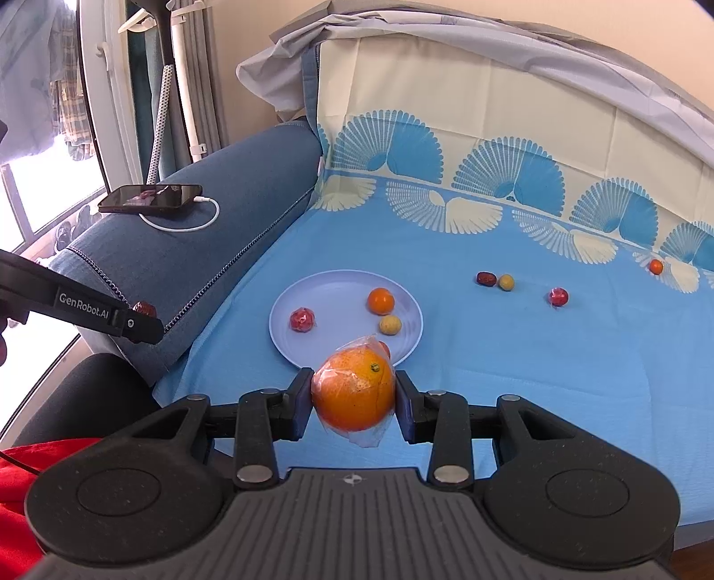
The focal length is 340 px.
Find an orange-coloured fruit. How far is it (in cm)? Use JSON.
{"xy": [353, 387], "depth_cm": 11.7}
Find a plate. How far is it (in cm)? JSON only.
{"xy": [335, 295], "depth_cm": 49.0}
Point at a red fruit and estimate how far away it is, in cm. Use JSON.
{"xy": [303, 316], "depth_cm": 42.9}
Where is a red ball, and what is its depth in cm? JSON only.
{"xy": [556, 296], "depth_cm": 46.9}
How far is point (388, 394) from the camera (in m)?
0.121
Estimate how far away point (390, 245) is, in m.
0.611
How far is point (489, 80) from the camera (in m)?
0.578
